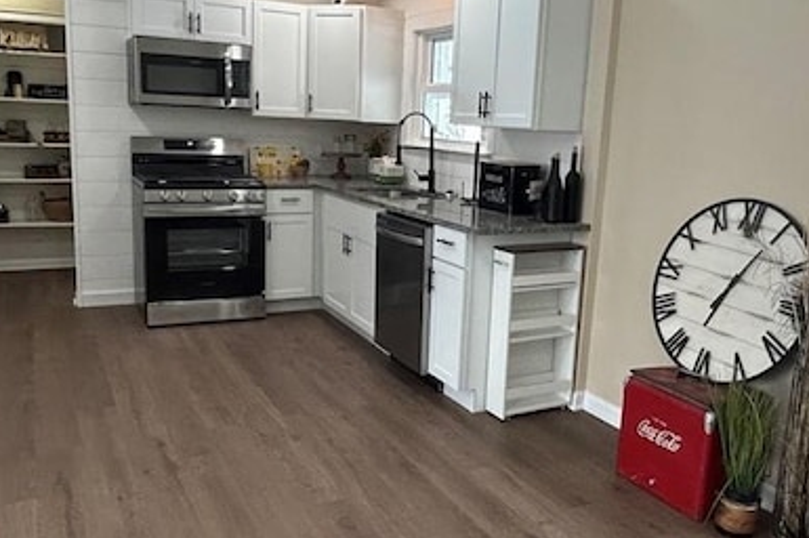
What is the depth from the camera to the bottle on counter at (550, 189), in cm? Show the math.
Edge pixels: (555, 155), (551, 223)
Actual span across the line of sight ≈ 33.7 cm
Apparent span = √((555 − 551)² + (223 − 155)²) = 68 px
Focal length ≈ 740 px
Distance = focal length × actual span ÷ apparent span = 740 × 33.7 ÷ 68 = 366.7 cm
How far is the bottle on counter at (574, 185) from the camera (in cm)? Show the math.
Edge pixels: (574, 148), (573, 223)
Actual span across the line of sight ≈ 36.5 cm
Apparent span = √((574 − 573)² + (223 − 148)²) = 75 px
Distance = focal length × actual span ÷ apparent span = 740 × 36.5 ÷ 75 = 360.1 cm
